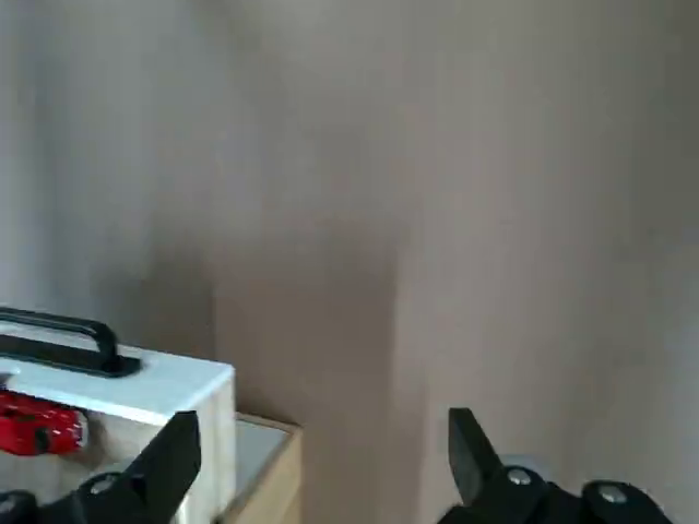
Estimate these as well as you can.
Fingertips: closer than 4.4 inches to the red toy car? No
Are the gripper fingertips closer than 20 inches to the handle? Yes
